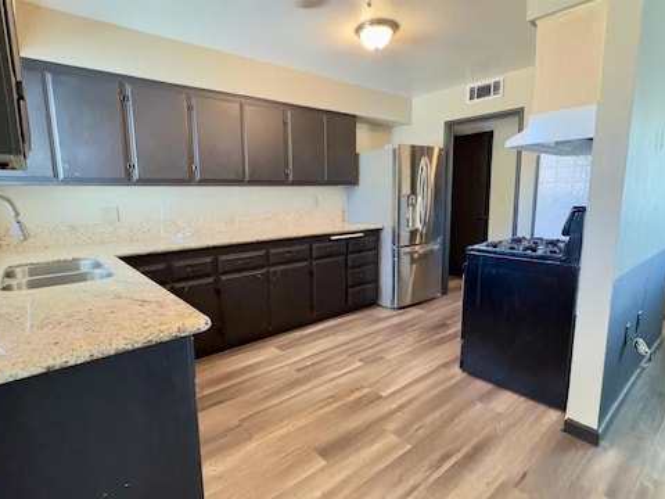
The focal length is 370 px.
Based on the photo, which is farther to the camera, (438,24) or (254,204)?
(254,204)

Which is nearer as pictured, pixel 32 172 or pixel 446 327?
pixel 32 172

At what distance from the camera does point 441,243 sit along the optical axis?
4.38m

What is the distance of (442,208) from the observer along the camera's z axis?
4.28 meters

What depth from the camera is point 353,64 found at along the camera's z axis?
3391 mm

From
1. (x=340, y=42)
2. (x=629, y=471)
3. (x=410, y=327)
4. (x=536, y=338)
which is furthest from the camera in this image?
(x=410, y=327)

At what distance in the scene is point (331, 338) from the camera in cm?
322

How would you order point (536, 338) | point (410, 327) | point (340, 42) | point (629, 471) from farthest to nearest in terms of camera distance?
point (410, 327), point (340, 42), point (536, 338), point (629, 471)

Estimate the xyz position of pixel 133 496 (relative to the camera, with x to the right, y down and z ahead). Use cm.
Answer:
(-55, 68, 99)

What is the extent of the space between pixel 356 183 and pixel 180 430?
3470mm

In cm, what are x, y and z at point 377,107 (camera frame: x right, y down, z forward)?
(50, -162, 422)

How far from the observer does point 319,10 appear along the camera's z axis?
2.38 metres

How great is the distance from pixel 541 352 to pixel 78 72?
350 cm

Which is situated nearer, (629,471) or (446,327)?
(629,471)

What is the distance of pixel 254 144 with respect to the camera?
3.29m

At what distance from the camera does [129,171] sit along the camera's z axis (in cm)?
267

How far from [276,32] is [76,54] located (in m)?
1.36

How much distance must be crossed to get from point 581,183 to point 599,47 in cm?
151

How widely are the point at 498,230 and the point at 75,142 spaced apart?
15.0 feet

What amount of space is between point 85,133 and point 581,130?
3.01m

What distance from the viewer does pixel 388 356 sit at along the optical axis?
2.87 metres

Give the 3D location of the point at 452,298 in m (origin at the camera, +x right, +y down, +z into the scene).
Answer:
(1.41, 0.58, 4.44)

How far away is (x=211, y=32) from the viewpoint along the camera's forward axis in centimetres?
267
